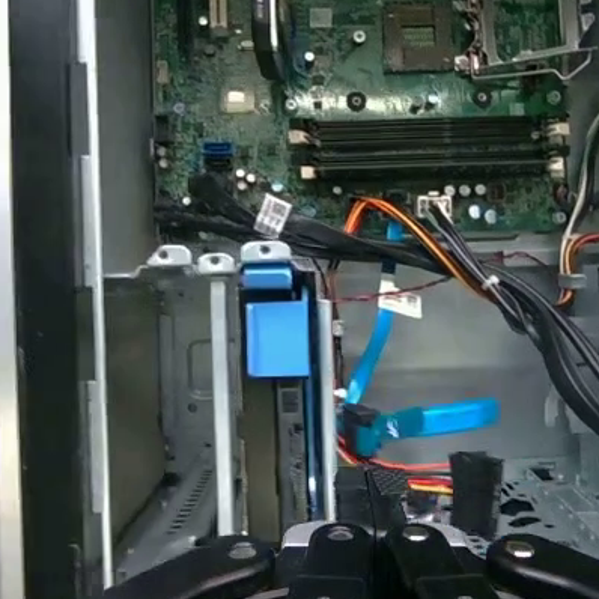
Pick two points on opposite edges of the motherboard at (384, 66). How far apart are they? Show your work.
Actual span ≈ 24.0 cm
Opposite edges: (155, 66), (569, 66)
Span in pixels = 569 - 155 = 414 px
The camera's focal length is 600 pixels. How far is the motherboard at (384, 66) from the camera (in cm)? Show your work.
Distance from the camera = focal length * actual span / span in pixels = 600 * 24.0 / 414 = 34.8 cm
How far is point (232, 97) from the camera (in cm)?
35.3
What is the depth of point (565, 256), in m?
0.335
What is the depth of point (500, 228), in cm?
35.4
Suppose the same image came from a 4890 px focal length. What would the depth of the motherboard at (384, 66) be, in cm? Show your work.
Distance from the camera = focal length * actual span / span in pixels = 4890 * 24.0 / 414 = 283.5 cm
